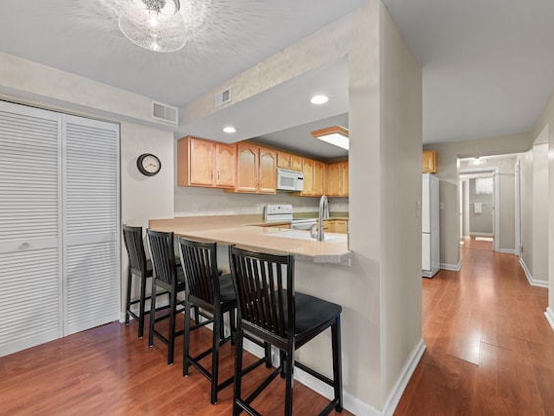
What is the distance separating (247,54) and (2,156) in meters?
2.13

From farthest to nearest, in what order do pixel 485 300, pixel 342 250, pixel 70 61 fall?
pixel 485 300 > pixel 70 61 > pixel 342 250

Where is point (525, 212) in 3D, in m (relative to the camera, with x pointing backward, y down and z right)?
(-4.88, 0.09, 4.43)

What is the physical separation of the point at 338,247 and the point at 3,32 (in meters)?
2.63

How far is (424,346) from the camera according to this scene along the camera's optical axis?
2253 millimetres

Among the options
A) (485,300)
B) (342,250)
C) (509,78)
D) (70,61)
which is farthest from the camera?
(485,300)

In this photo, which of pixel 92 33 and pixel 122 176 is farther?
pixel 122 176

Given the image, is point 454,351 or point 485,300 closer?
point 454,351

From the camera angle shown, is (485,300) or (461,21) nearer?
(461,21)

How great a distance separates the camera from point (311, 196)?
605 cm

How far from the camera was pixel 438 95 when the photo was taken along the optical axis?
2756mm

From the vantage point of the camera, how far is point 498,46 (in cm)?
189

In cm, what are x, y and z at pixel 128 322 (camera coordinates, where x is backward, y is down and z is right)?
(-268, 120, -156)

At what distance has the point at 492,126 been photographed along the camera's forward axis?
3.86m

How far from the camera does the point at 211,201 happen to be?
3.90 m

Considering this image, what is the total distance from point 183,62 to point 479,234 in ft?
34.5

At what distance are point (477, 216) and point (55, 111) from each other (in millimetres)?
11154

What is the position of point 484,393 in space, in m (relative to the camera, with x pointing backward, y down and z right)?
(-1.74, 1.19, 1.33)

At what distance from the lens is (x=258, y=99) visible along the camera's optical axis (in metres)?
2.19

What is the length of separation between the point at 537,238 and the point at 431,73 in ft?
10.9

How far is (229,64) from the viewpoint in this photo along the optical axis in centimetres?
208

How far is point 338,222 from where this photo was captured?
5.94 m

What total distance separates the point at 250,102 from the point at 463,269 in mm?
5036
